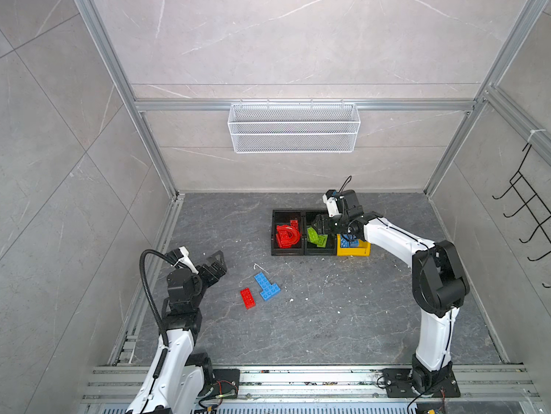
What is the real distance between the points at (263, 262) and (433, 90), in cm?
84.9
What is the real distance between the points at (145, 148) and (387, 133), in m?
0.947
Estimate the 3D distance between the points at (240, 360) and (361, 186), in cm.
87.9
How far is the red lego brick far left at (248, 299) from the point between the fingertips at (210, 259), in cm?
18.8
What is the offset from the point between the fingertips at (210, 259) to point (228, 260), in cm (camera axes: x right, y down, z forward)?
2.0, 3.1, 16.4
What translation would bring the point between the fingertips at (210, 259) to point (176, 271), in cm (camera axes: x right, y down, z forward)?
-2.5, -0.1, -19.2
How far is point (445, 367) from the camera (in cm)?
64.1
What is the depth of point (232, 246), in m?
1.046
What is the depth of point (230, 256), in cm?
102.1
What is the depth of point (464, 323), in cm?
86.3
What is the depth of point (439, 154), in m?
1.118
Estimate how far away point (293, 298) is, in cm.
91.3
